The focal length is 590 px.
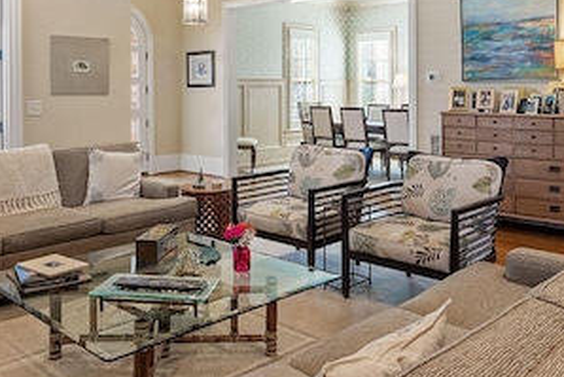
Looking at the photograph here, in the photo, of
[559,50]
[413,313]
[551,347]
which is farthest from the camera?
[559,50]

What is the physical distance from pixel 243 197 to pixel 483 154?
2.22 m

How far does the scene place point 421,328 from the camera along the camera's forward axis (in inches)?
52.0

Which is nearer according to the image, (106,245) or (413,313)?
(413,313)

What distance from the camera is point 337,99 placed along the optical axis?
1040 centimetres

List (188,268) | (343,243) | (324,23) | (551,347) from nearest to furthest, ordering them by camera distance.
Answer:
(551,347)
(188,268)
(343,243)
(324,23)

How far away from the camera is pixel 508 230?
529 cm

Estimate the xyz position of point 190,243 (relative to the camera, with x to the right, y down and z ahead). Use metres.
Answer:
(-0.50, 0.29, 3.32)

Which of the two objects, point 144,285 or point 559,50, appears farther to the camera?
point 559,50

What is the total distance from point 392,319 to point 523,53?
12.7 feet

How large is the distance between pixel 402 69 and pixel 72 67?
245 inches

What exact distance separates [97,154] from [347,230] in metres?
1.96

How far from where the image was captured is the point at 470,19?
5.44 meters

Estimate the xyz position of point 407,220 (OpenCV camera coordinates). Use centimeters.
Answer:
(77, 18, 366)

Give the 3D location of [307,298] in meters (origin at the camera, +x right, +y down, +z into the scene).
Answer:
(0.15, 0.63, 3.65)

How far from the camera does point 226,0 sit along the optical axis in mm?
7761

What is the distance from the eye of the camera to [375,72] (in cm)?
1033

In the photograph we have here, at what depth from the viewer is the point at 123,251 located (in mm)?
3291

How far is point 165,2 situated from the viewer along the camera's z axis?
825cm

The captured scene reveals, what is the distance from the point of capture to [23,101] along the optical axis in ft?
15.8

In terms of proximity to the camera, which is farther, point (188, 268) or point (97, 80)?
point (97, 80)

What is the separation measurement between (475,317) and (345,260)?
4.50 ft

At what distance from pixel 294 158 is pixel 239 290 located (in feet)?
6.37
